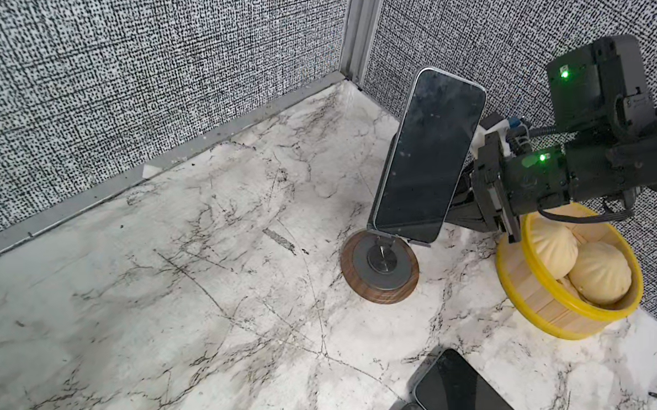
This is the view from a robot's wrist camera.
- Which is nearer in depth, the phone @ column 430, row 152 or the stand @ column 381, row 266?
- the phone
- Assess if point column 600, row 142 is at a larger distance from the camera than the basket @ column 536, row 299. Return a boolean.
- false
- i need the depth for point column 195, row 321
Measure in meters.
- around 0.355 m
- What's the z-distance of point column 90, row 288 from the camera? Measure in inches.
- around 14.2 in
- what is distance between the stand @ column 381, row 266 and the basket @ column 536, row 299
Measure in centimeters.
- around 18.5 cm
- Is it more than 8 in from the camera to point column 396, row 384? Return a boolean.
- true
